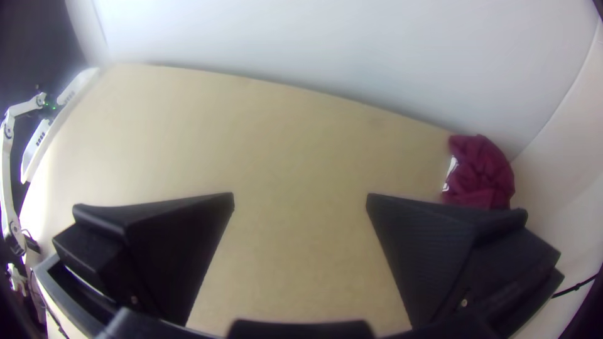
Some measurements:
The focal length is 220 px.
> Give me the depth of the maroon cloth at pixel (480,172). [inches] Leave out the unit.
11.1
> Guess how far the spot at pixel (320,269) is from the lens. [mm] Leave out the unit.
245
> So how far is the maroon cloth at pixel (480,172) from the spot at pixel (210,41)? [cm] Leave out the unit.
72.2
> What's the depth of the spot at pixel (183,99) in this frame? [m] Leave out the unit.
0.419
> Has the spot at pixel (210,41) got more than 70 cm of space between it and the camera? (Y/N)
N
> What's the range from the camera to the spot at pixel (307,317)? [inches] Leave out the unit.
8.0
